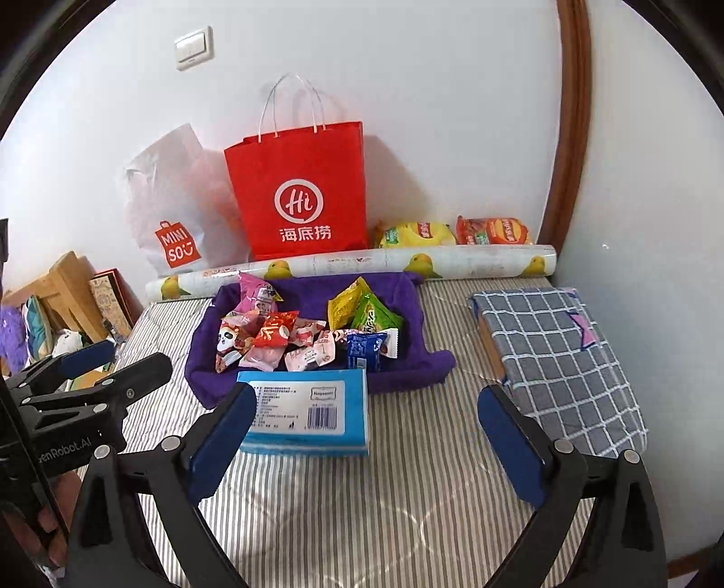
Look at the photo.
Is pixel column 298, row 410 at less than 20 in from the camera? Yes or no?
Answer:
Yes
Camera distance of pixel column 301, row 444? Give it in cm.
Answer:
25.2
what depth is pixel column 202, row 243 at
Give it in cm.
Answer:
44.1
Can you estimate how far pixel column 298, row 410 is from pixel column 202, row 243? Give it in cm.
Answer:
36.8
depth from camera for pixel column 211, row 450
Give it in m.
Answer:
0.071
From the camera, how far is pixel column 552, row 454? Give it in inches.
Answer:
2.5
